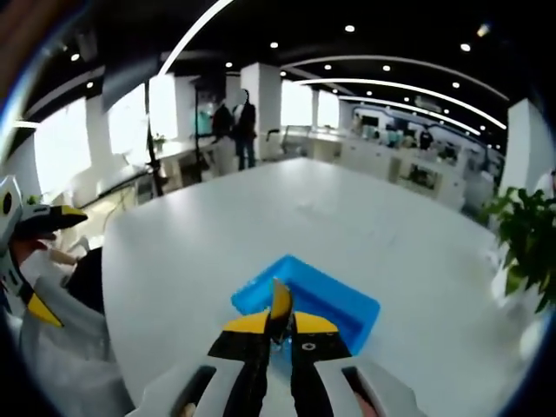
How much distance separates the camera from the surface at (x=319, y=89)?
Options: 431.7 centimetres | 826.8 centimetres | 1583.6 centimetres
431.7 centimetres
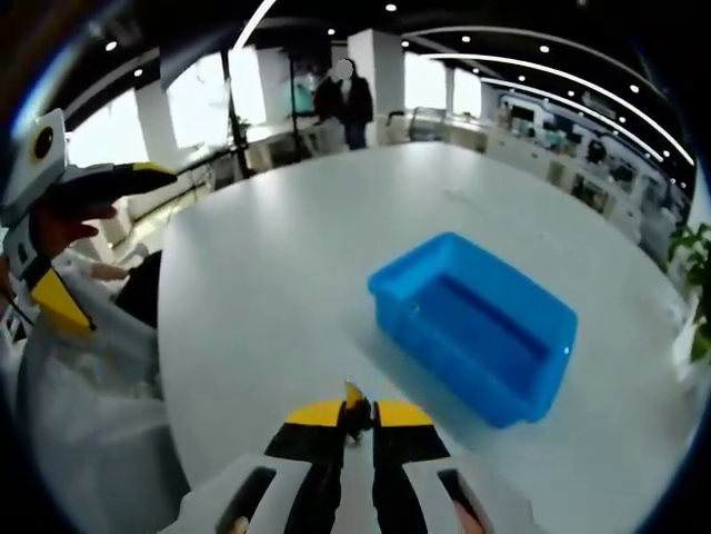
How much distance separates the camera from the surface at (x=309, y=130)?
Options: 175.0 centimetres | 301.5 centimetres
175.0 centimetres
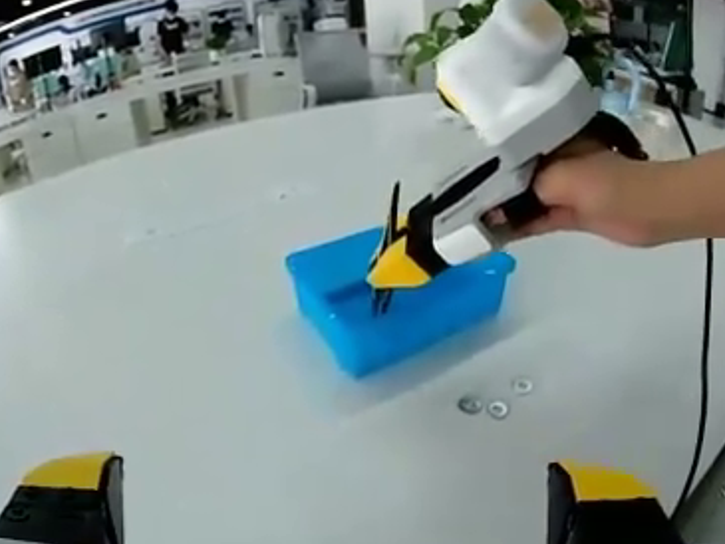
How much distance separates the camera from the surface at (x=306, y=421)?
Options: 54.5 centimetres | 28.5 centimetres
28.5 centimetres
